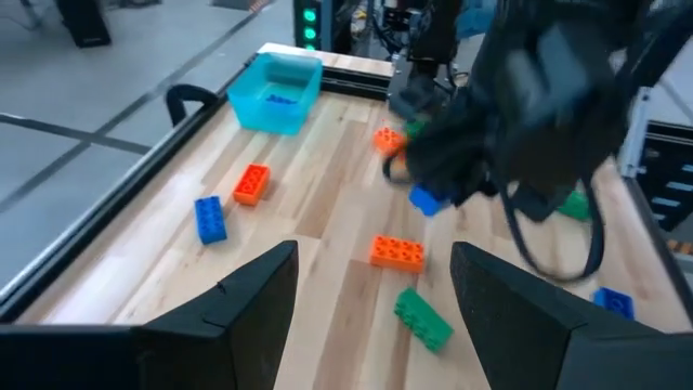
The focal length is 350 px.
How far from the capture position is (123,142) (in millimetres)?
1942

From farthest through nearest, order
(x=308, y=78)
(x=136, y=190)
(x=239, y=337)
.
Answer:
(x=308, y=78) → (x=136, y=190) → (x=239, y=337)

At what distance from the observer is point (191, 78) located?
2.457m

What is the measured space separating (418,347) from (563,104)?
0.277m

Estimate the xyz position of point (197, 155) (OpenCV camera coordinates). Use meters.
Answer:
(-0.241, -0.068, 0.558)

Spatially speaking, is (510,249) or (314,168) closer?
(510,249)

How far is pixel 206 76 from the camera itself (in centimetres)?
249.0

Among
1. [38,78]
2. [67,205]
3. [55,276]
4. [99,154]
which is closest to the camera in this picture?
[55,276]

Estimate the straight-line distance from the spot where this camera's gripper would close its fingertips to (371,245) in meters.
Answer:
0.347

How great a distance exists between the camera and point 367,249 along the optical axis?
0.449 m

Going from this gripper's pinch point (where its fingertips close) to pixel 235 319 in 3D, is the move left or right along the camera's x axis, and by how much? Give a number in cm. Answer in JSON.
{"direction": "left", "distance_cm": 3.0}

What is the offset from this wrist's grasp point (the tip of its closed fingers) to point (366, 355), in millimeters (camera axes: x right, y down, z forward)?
(8, 141, 246)

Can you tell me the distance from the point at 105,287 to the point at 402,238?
355 millimetres

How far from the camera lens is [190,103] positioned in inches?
25.86

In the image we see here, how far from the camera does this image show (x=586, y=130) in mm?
181

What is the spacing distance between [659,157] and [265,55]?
2.518 ft

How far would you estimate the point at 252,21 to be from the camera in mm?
3241

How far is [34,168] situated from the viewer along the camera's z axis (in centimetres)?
177.6

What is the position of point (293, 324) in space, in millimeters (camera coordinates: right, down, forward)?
(-59, 135, 375)

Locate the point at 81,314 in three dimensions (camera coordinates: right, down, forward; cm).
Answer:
(-28.3, 12.4, 36.8)

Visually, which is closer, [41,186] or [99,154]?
[41,186]

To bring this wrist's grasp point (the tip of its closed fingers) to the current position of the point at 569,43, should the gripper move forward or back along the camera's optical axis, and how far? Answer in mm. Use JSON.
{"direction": "forward", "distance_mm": 85}

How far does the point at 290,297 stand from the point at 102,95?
278.0 centimetres

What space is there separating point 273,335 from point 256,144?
1.763 feet

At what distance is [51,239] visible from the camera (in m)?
1.492

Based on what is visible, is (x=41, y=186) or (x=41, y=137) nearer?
(x=41, y=186)

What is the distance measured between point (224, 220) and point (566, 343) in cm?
45.9
